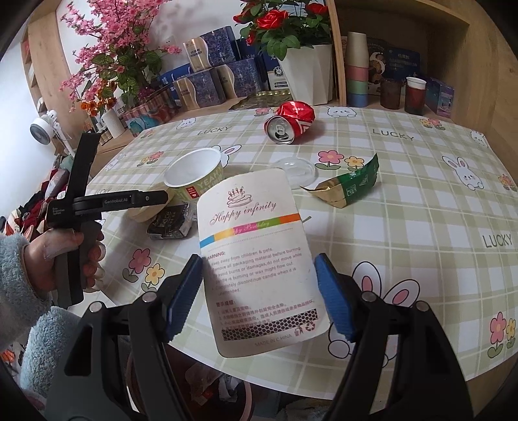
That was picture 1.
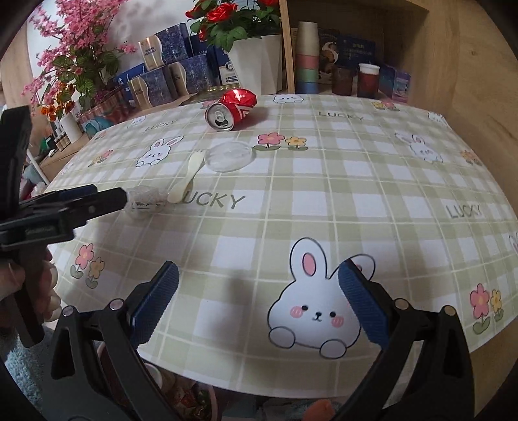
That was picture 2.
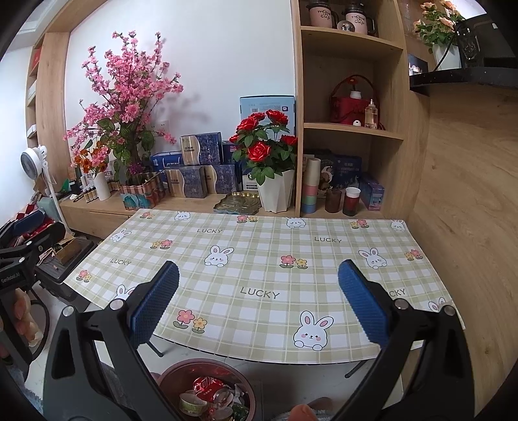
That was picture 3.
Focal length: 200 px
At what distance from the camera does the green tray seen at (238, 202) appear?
95.0 centimetres

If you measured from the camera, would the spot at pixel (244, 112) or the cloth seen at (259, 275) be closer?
the cloth seen at (259, 275)

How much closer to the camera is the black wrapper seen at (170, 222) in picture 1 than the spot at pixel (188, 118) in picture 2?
17.1 centimetres

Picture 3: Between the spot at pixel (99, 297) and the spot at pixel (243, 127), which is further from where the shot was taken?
the spot at pixel (243, 127)

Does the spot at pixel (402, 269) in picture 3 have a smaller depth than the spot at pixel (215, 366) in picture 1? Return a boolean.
false

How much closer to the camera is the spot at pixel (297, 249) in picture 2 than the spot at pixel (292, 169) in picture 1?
11.2 centimetres

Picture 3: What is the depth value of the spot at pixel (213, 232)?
68.8 centimetres

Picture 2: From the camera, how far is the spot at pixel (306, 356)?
10.6 centimetres

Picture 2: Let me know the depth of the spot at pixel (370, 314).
6.6 centimetres

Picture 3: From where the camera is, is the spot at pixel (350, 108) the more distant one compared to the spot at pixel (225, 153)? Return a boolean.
false

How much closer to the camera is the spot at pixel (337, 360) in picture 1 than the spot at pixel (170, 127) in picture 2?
27.4 centimetres

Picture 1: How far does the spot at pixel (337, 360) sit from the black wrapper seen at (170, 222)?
24.1 centimetres

